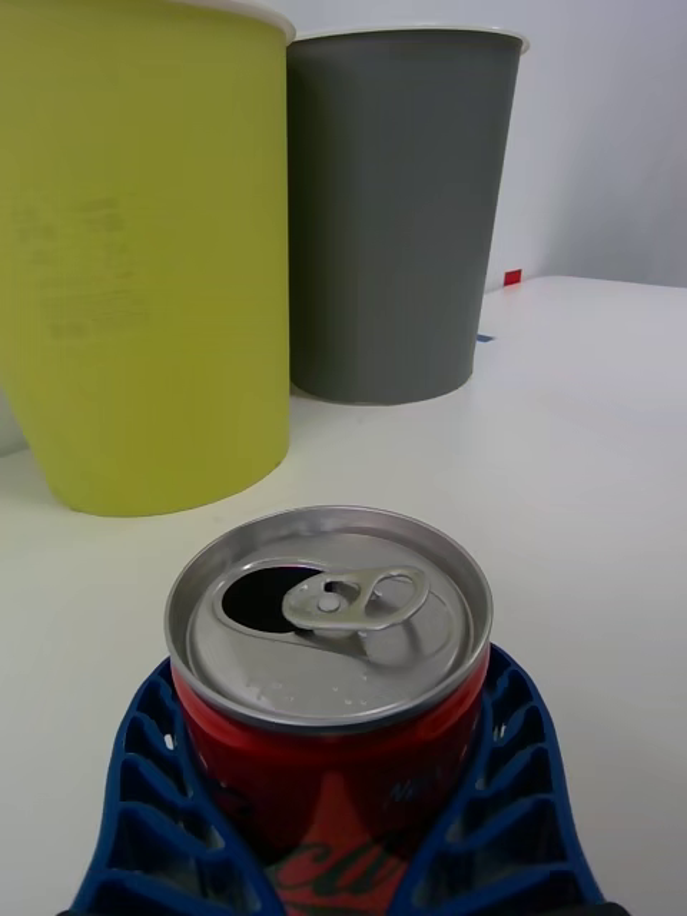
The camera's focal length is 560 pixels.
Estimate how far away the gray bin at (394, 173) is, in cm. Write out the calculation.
Actual span: about 22.7 cm
Edge pixels: (405, 30), (409, 401)
Span in the image = sqrt((409 - 405)^2 + (401 - 30)^2) = 371 px
Distance from the camera = focal length * actual span / span in the image = 560 * 22.7 / 371 = 34.3 cm
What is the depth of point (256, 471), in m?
0.337
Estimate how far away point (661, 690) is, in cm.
18.8
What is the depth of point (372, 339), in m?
0.403
